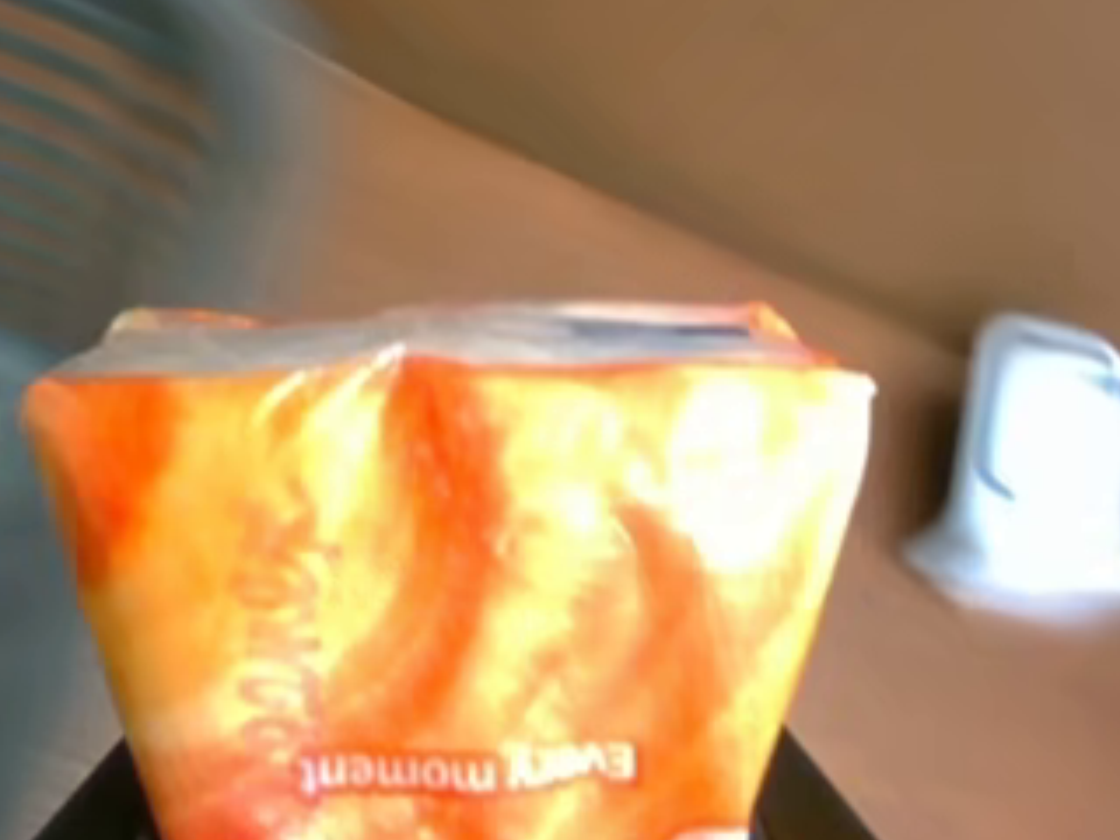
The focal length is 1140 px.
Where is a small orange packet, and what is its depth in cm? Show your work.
Pixel: (456, 523)
Edge pixels: (99, 638), (810, 638)
Apparent span = 810 - 99 = 711 px
Physical span: about 4.2 cm
Distance from the camera = focal length * physical span / apparent span = 1140 * 4.2 / 711 = 6.7 cm
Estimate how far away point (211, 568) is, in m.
0.065
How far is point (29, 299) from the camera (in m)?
0.488
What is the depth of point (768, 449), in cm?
6.7
